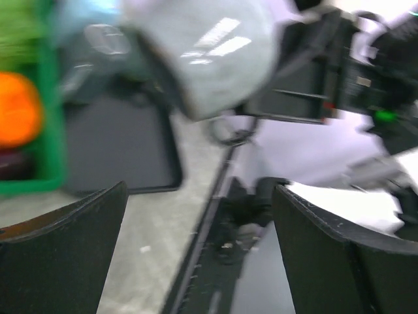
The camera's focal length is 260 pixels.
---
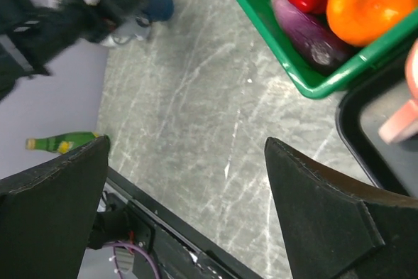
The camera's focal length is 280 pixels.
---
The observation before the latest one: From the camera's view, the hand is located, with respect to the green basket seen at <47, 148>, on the right.
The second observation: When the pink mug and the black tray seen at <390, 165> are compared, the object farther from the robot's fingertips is the black tray.
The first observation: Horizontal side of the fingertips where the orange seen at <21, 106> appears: left
